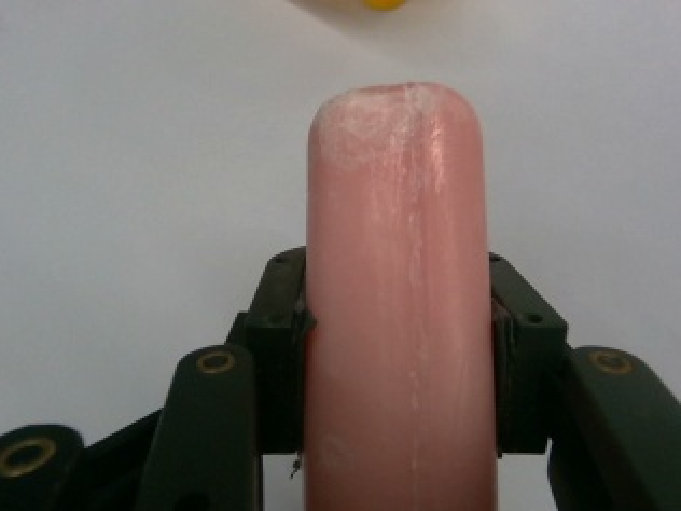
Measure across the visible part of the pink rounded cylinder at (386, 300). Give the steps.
Actual span: about 3.0 cm
Edge pixels: (307, 300), (488, 300)
Span in pixels = 488 - 307 = 181 px
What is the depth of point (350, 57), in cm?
23.2
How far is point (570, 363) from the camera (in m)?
0.071
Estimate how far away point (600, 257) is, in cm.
18.6
